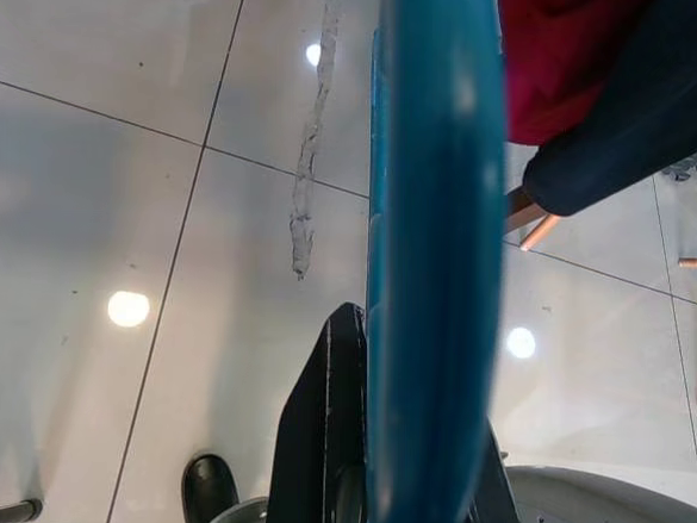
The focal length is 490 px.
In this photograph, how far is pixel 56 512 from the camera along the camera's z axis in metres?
0.592

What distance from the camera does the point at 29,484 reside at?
0.588 m

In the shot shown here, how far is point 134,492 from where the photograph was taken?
62.5 cm

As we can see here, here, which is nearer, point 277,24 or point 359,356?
point 359,356

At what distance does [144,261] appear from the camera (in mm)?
705

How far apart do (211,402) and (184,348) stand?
85mm

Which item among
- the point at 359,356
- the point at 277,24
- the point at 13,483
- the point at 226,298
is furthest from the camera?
the point at 277,24

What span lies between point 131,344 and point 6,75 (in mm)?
449

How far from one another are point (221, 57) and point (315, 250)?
39.0 centimetres

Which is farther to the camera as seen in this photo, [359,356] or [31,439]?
[31,439]

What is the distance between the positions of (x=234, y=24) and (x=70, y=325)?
1.981ft

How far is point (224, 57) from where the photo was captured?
86.4 cm

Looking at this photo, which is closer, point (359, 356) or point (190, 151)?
point (359, 356)

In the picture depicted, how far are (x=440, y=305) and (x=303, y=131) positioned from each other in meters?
0.866

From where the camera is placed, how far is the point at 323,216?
846 millimetres

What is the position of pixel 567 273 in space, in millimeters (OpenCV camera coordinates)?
(479, 26, 1070)

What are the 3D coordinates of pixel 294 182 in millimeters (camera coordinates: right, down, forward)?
(-92, -137, 842)

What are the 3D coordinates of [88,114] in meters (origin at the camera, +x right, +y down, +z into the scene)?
(-0.402, -0.227, 0.741)

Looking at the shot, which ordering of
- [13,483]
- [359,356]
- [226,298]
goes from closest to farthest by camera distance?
[359,356] → [13,483] → [226,298]

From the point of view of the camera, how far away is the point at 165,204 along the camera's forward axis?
739 millimetres

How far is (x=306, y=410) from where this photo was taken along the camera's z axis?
76mm

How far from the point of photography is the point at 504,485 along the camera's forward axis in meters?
0.067

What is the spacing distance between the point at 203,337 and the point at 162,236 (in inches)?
6.44
